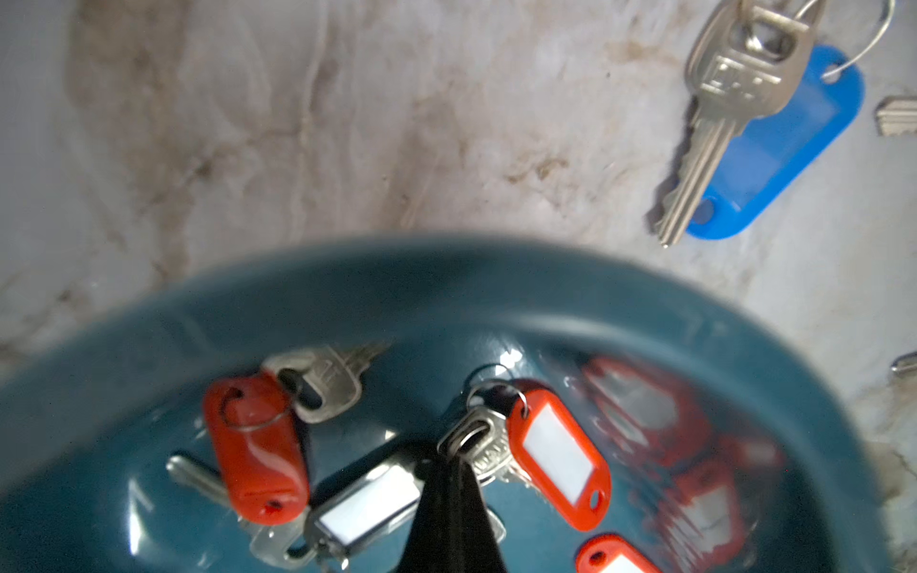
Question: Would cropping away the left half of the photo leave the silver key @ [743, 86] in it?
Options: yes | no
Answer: yes

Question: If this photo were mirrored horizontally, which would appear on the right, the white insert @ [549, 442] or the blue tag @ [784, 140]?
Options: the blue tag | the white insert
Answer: the white insert

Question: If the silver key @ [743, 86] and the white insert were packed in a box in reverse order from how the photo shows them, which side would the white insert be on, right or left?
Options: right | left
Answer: right

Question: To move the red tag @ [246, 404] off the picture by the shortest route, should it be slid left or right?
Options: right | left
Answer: left

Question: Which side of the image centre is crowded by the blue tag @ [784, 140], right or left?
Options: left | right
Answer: right

